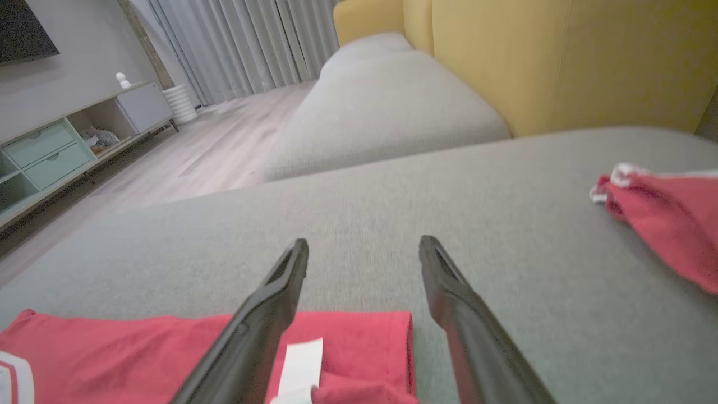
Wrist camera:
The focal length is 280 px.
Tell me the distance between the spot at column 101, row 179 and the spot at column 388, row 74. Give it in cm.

The straight-line distance between the spot at column 101, row 179 and the spot at column 388, row 74 is 240.0 cm.

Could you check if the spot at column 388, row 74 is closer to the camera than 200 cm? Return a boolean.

true

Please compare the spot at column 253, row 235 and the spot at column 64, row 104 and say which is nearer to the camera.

Looking at the spot at column 253, row 235 and the spot at column 64, row 104, the camera sits closer to the spot at column 253, row 235.

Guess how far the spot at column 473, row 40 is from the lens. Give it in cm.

The depth of the spot at column 473, row 40 is 76.5 cm.

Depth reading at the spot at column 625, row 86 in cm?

The camera's distance to the spot at column 625, row 86 comes out to 42.2 cm.

